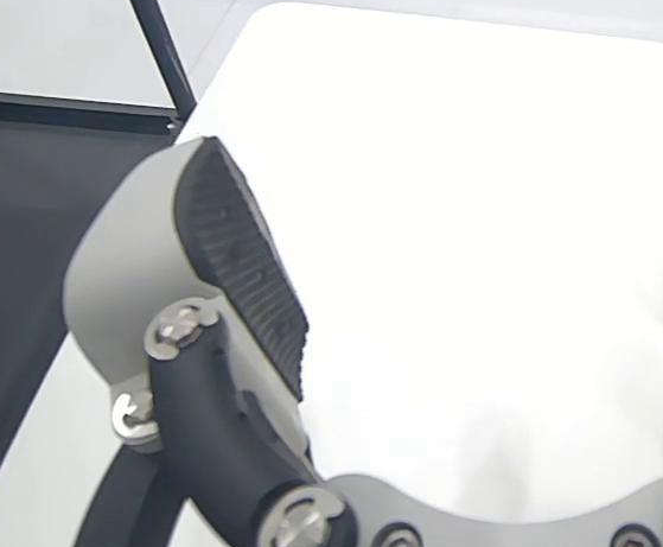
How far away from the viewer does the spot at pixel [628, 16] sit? 147.3 centimetres
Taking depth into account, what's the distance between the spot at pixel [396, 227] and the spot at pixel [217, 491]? 30.1 centimetres
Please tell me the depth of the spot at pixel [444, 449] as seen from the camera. 29.8 centimetres
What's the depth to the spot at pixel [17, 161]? 78.3 centimetres
